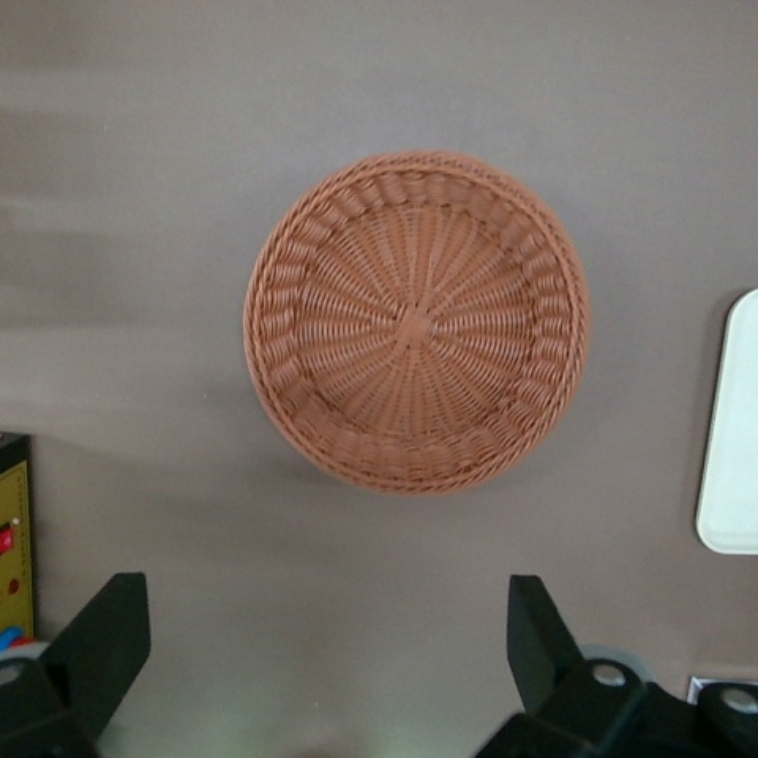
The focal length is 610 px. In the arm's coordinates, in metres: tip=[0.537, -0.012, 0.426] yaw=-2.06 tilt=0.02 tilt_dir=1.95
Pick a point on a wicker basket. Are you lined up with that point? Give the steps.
Wicker basket: at (417, 303)
Going straight down, the gripper lands at: (367, 364)
Error right in the image ≈ 0.046 m
Error up in the image ≈ 0.055 m
Image right, in the arm's axes = (cos(yaw), sin(yaw)) = (cos(-2.06), sin(-2.06)) = (-0.470, -0.883)
Image up, in the arm's axes = (-sin(yaw), cos(yaw)) = (0.883, -0.470)
Move = error right · image right + error up · image up = 0.046 · (-0.470, -0.883) + 0.055 · (0.883, -0.470) = (0.027, -0.066) m
New position = tip + move = (0.537, -0.012) + (0.027, -0.066) = (0.564, -0.078) m
Length of the move = √(0.027² + (-0.066)²) = 0.071 m
Lined up (within 0.02 m)? 0.071 ≥ 0.02, so no
